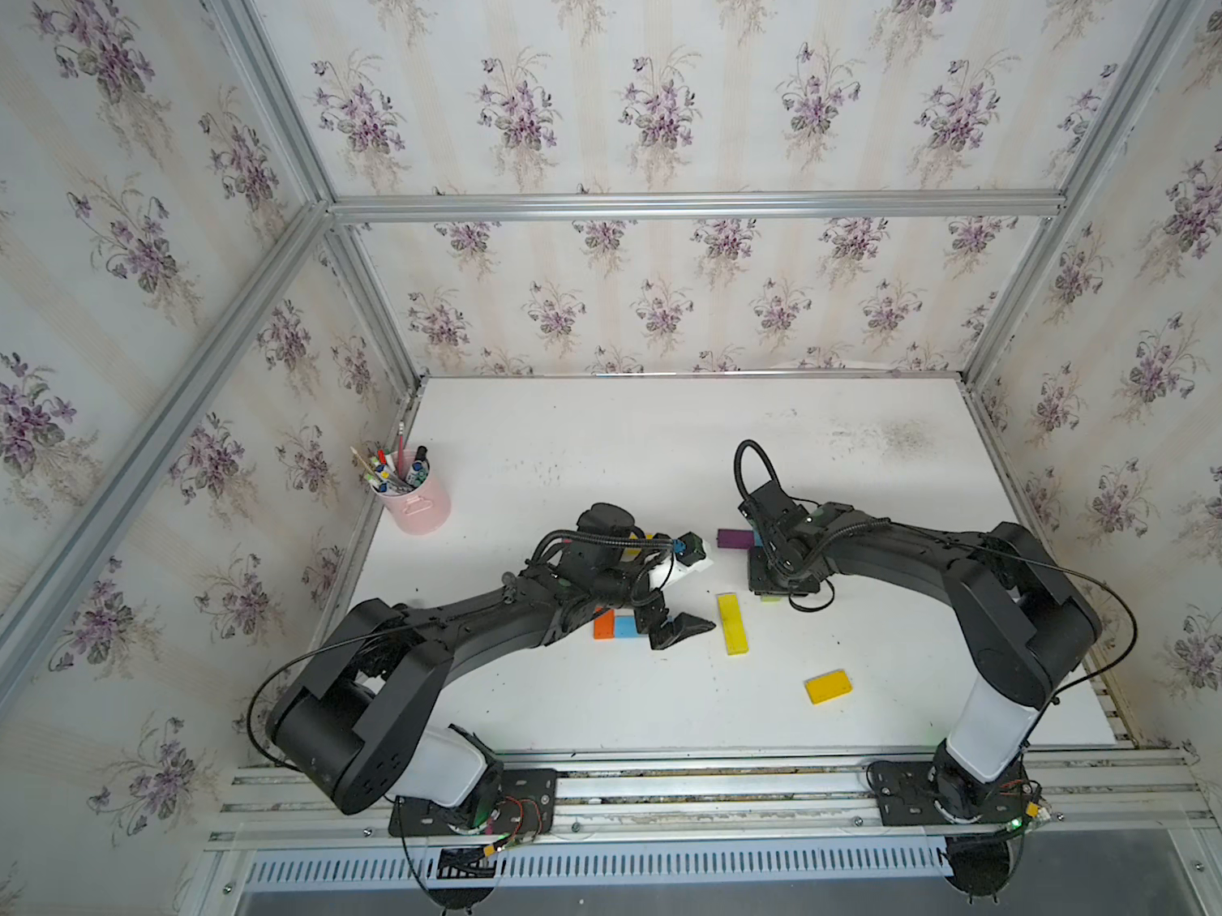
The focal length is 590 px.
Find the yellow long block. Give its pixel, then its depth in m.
(735, 634), 0.884 m
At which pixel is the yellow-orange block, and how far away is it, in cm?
(828, 687), 83.9 cm
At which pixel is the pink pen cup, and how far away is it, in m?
(423, 510), 0.948 m
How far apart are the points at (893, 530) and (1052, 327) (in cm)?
68.1
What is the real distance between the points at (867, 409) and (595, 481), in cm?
56.0
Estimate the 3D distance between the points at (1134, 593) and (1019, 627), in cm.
55.7
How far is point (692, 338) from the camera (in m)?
1.21
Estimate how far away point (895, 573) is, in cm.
58.7
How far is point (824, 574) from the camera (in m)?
0.68
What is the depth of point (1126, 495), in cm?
88.9
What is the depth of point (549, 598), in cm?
62.4
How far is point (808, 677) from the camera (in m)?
0.85
